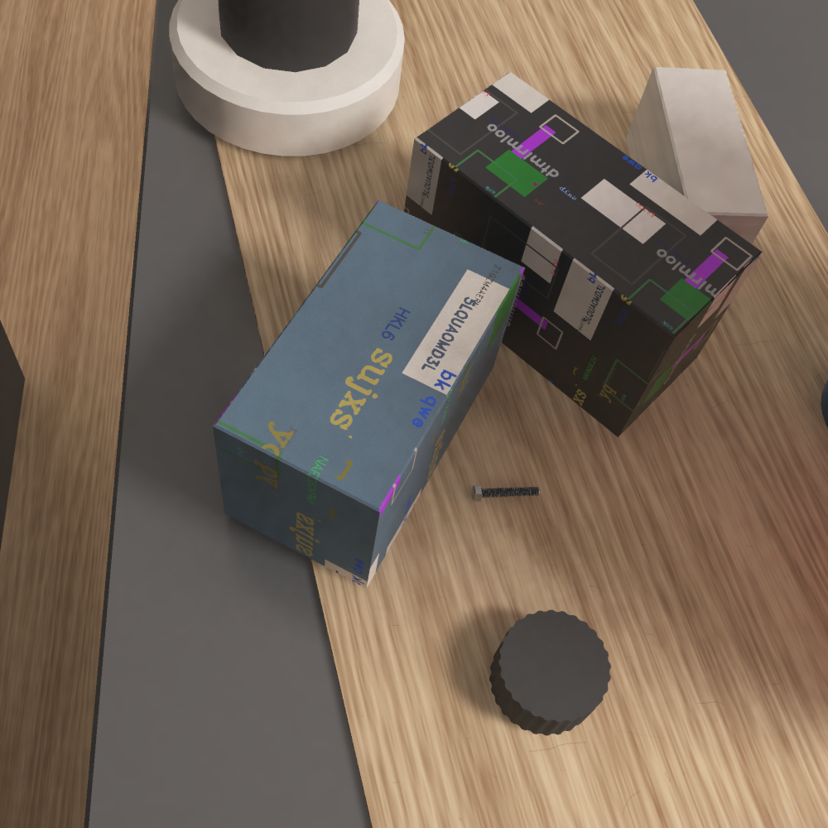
Straight-line distance, the cap @ column 550, row 672 to the box @ column 580, row 247: sixteen centimetres.
Straight-line distance, pixel column 397, row 0 to the bolt @ column 503, row 492: thirty-one centimetres.
Straight-line distance, pixel column 71, row 277 to pixel column 353, row 218: eighty-six centimetres.
Straight-line distance, pixel column 611, row 291 to pixel column 524, row 719: sixteen centimetres.
Straight-line distance, pixel column 50, row 347 to pixel column 713, row 169: ninety-three centimetres.
In camera coordinates, the box @ column 580, row 247 has a depth of thirty-nine centimetres.
The distance between the lens and the cap @ column 550, row 672 is thirty-seven centimetres.
Out of pixel column 50, row 347 and the bolt @ column 503, row 492, closest to the camera is the bolt @ column 503, row 492.
